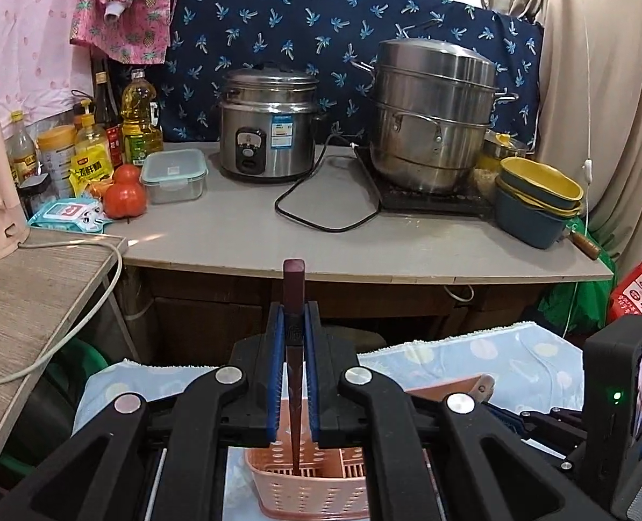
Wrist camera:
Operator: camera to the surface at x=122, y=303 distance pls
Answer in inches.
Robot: 25.3 in
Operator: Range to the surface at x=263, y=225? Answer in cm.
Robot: 60.9 cm
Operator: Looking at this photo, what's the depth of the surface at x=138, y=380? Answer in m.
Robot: 0.328 m
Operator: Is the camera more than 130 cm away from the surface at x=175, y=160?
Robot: no
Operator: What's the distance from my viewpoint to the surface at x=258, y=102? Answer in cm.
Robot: 64.1 cm
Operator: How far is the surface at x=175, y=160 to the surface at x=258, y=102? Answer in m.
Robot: 0.231 m
